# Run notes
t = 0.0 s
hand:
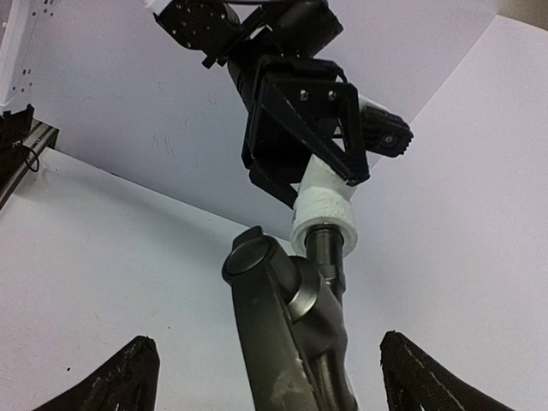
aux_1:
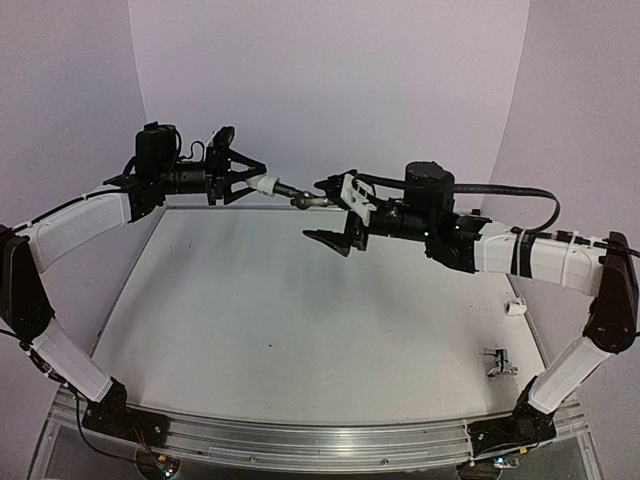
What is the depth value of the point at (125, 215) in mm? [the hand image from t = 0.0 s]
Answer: The camera is 546 millimeters from the point at (125, 215).
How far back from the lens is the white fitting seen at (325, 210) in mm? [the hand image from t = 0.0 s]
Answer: Approximately 153 millimeters.
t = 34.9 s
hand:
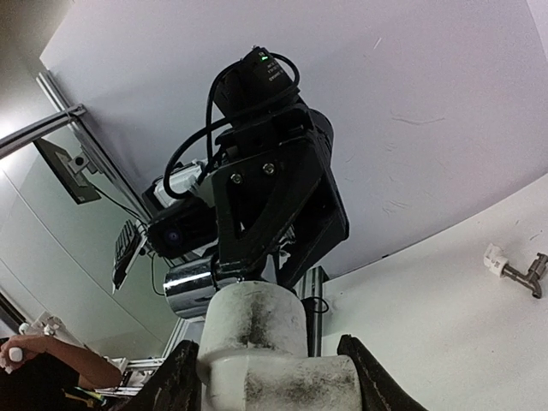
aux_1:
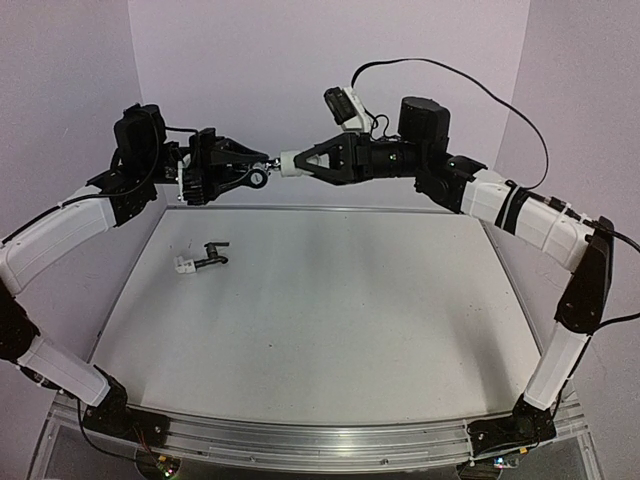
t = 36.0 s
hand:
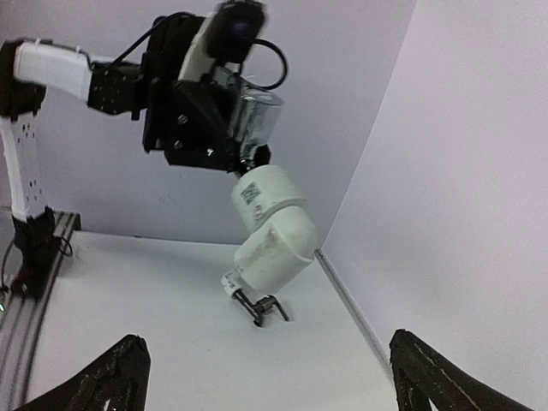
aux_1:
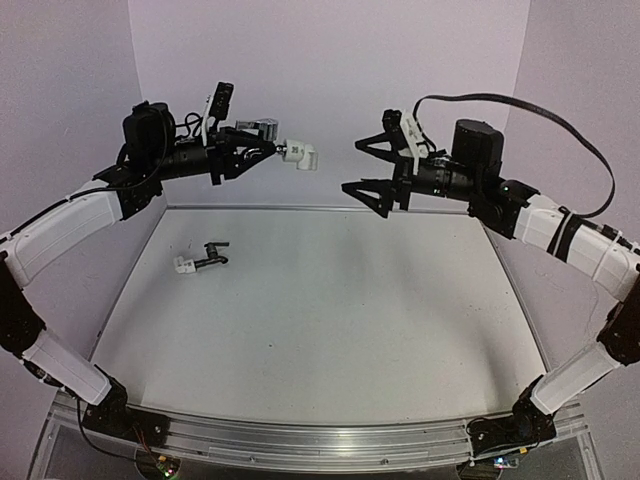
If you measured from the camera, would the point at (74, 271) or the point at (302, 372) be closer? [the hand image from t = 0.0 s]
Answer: The point at (302, 372) is closest.
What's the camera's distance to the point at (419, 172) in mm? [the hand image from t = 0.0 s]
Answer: It's roughly 642 millimeters from the lens.
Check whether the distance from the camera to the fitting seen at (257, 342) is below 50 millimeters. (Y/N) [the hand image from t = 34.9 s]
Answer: N
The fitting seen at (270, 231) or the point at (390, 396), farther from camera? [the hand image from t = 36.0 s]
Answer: The point at (390, 396) lies farther out.
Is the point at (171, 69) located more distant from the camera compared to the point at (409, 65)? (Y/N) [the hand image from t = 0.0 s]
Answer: N
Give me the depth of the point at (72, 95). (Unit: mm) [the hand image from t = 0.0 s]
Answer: It's about 499 millimeters away.
